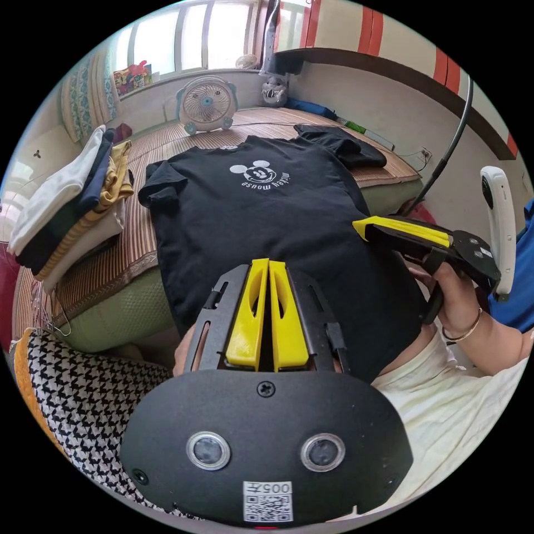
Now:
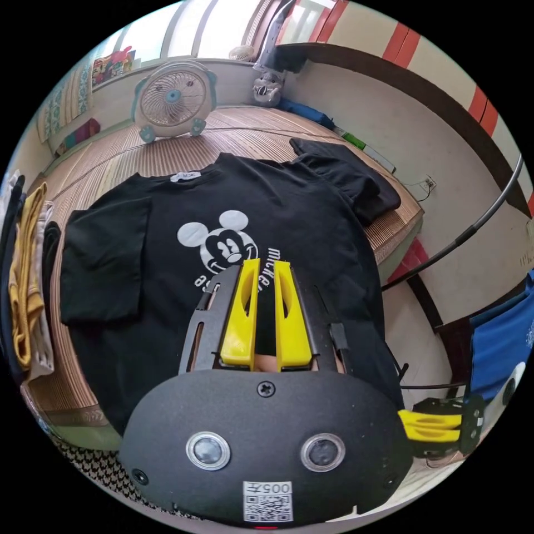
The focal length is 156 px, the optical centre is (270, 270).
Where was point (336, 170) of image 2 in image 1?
[324, 138]
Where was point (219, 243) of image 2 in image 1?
[254, 171]
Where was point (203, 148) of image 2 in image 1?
[234, 136]
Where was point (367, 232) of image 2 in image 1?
[352, 172]
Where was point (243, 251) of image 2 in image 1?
[268, 173]
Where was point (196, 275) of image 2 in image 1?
[242, 181]
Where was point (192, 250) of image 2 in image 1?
[239, 173]
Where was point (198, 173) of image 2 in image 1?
[236, 146]
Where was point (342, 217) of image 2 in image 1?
[329, 161]
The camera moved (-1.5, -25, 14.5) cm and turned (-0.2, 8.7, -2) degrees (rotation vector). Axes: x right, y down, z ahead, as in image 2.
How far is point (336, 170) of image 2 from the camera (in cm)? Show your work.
Same point in image 1: (324, 138)
Lens distortion: too large to triangulate
Depth ≈ 34.1 cm
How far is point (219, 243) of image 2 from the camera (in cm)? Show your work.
Same point in image 1: (254, 171)
Lens distortion: too large to triangulate
Depth ≈ 24.8 cm
